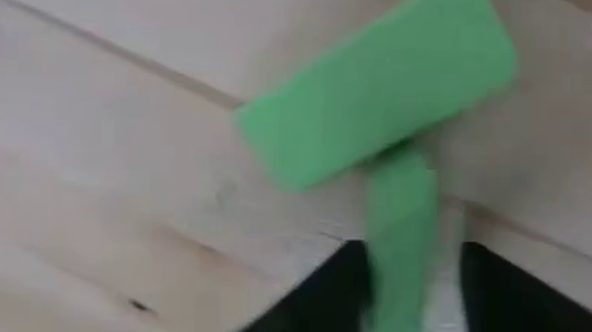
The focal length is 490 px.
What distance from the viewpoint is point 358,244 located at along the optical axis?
0.331 feet

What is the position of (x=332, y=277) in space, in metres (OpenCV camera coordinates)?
(0.007, 0.019, 0.084)

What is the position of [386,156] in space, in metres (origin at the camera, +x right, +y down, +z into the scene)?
(0.019, -0.002, 0.099)

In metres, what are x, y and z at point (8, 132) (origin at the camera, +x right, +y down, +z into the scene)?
(-0.074, -0.008, 0.139)

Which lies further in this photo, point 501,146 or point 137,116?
point 137,116

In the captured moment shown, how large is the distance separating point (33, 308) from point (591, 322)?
0.167 meters

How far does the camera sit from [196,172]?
0.123 m

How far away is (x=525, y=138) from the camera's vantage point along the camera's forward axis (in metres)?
0.091

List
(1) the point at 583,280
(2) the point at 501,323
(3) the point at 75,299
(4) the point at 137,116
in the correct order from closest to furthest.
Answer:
1. (2) the point at 501,323
2. (1) the point at 583,280
3. (4) the point at 137,116
4. (3) the point at 75,299

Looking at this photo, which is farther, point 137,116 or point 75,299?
point 75,299

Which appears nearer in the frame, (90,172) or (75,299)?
(90,172)

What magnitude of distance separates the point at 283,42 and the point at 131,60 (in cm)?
3.7

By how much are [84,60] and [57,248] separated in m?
0.062

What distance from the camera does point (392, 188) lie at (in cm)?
9.1

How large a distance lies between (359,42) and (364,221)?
0.145 ft

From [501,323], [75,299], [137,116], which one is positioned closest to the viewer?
[501,323]

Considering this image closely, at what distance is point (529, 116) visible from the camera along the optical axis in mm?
89

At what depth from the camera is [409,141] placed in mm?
98

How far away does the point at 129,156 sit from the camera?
0.128 meters

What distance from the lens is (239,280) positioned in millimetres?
134

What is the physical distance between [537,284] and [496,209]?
0.088ft

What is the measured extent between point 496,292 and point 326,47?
5.7cm

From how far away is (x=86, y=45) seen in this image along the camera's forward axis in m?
0.118
